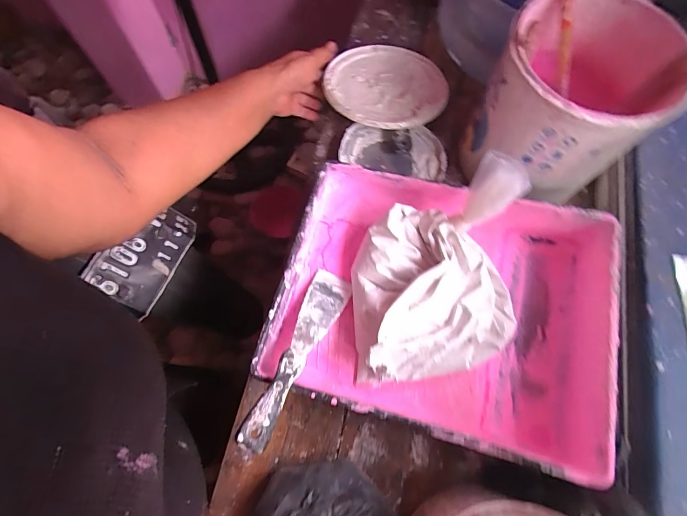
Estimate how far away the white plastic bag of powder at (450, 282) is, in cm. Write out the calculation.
Edge pixels: (485, 153), (485, 360)
Physical size across the view ≈ 21.2 cm
Apparent size = 360 - 153 = 207 px
Focal length ≈ 360 px
Depth = focal length · physical size / apparent size = 360 · 21.2 / 207 = 36.9 cm
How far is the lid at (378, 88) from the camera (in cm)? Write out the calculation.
Edge pixels: (323, 74), (448, 99)
Physical size across the view ≈ 18.7 cm
Apparent size = √((448 - 323)² + (99 - 74)²) = 127 px
Depth = focal length · physical size / apparent size = 360 · 18.7 / 127 = 53.0 cm
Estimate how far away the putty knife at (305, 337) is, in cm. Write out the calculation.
Edge pixels: (337, 277), (250, 450)
Physical size across the view ≈ 20.2 cm
Apparent size = √((337 - 250)² + (450 - 277)²) = 194 px
Depth = focal length · physical size / apparent size = 360 · 20.2 / 194 = 37.5 cm
